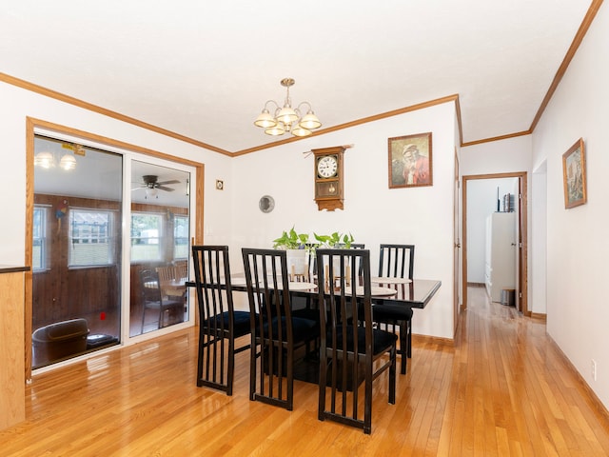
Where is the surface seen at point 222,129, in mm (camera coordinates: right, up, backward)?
(-955, 1154, -4262)

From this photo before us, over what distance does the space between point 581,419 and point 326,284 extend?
1.79 m

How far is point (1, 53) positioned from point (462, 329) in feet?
16.6

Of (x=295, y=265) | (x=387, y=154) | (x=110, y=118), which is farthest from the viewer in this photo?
(x=387, y=154)

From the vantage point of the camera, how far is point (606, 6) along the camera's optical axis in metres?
2.29

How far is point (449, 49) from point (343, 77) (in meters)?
0.87

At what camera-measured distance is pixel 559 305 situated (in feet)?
11.9

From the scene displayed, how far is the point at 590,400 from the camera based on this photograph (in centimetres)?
254

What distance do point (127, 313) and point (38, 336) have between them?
2.64 ft

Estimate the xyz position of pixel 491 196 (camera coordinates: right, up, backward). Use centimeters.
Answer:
(409, 70, -803)

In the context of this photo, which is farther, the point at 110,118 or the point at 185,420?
the point at 110,118

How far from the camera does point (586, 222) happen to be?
2.74 meters

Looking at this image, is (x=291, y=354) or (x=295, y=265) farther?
(x=295, y=265)

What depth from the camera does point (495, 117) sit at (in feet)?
15.1

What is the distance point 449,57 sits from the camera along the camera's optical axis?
3.00 metres

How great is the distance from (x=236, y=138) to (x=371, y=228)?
2.02m

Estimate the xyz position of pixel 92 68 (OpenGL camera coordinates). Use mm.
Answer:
(-1568, 1188, -2721)

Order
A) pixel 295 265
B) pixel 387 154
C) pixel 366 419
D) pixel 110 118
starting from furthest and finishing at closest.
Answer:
pixel 387 154 > pixel 110 118 > pixel 295 265 > pixel 366 419

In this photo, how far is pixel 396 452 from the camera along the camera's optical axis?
194cm

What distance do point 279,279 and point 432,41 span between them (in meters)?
2.17

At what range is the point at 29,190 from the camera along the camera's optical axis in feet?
9.43

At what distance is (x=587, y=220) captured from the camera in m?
2.71

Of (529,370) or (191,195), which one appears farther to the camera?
(191,195)
